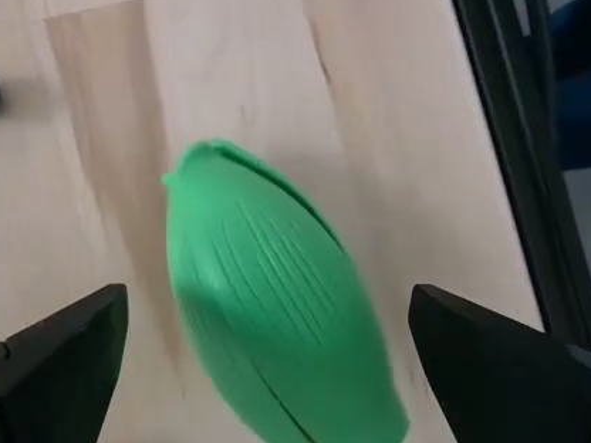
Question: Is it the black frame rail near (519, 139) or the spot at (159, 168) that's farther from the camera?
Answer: The black frame rail near (519, 139).

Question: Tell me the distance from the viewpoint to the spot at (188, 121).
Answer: 0.15 m.

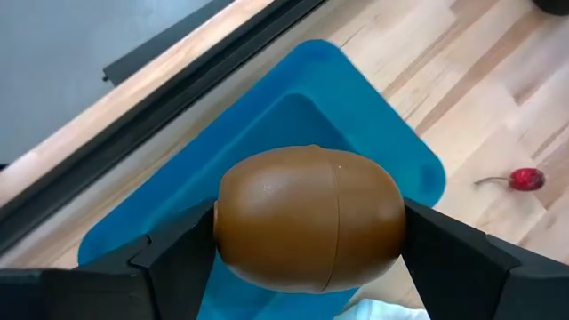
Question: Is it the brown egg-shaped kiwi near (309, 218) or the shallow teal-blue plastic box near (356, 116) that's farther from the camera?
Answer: The shallow teal-blue plastic box.

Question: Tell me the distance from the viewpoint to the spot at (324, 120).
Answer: 0.24 m.

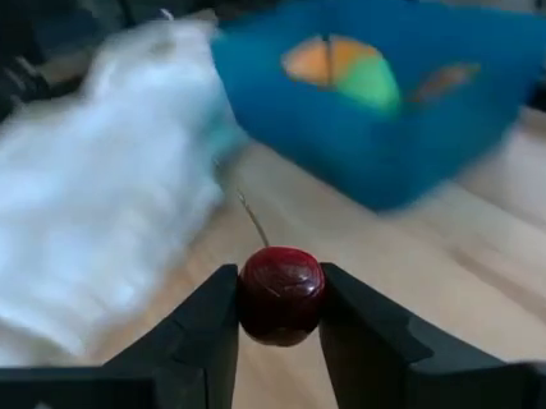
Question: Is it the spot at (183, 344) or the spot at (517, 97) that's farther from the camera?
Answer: The spot at (517, 97).

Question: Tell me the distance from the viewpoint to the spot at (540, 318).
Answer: 0.17 m.

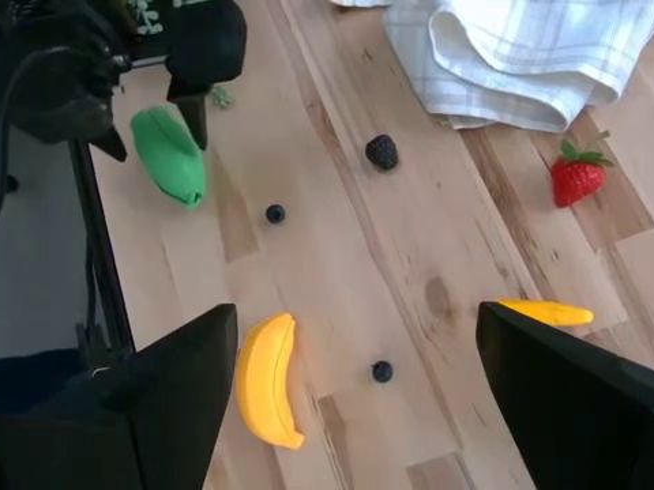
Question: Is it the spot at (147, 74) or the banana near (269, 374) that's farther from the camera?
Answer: The spot at (147, 74).

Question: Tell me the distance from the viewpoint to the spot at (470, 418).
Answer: 0.30 m.

